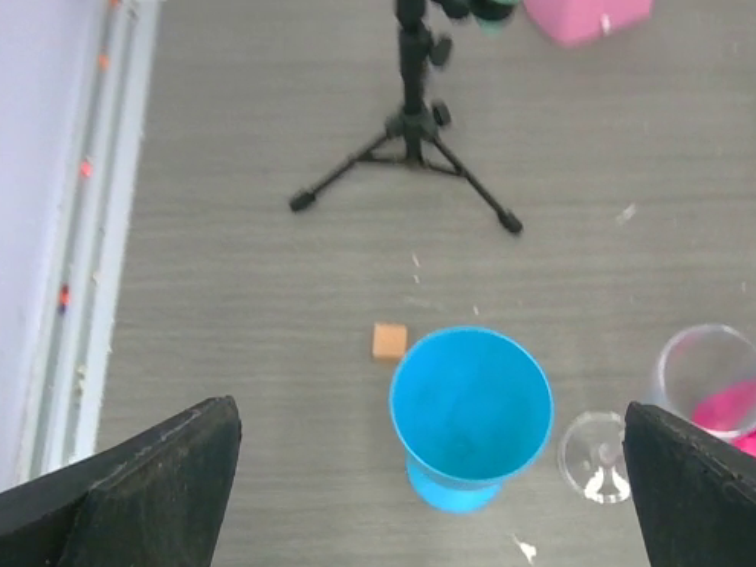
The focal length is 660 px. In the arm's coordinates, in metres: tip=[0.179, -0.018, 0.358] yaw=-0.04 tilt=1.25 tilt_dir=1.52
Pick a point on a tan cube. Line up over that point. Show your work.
Tan cube: pixel (390, 333)
Spot straight below the gripper: (427, 538)
Error right in the image ≈ -0.028 m
Error up in the image ≈ 0.147 m
Image right, in the arm's axes = (cos(yaw), sin(yaw)) = (cos(-0.04), sin(-0.04)) = (0.999, -0.040)
Image up, in the arm's axes = (-sin(yaw), cos(yaw)) = (0.040, 0.999)
Move = error right · image right + error up · image up = -0.028 · (0.999, -0.040) + 0.147 · (0.040, 0.999) = (-0.022, 0.148) m
Target = tip + move = (0.179, -0.018) + (-0.022, 0.148) = (0.157, 0.130) m
Distance to move = √((-0.022)² + 0.148²) = 0.150 m
Lined up before moving (within 0.02 m)? 0.150 ≥ 0.02, so no
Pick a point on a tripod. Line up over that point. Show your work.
Tripod: pixel (416, 43)
Spot straight below the gripper: (427, 538)
Error right in the image ≈ -0.008 m
Error up in the image ≈ 0.299 m
Image right, in the arm's axes = (cos(yaw), sin(yaw)) = (cos(-0.04), sin(-0.04)) = (0.999, -0.040)
Image up, in the arm's axes = (-sin(yaw), cos(yaw)) = (0.040, 0.999)
Move = error right · image right + error up · image up = -0.008 · (0.999, -0.040) + 0.299 · (0.040, 0.999) = (0.004, 0.299) m
Target = tip + move = (0.179, -0.018) + (0.004, 0.299) = (0.183, 0.281) m
Distance to move = √(0.004² + 0.299²) = 0.299 m
Lined up before moving (within 0.02 m)? 0.299 ≥ 0.02, so no
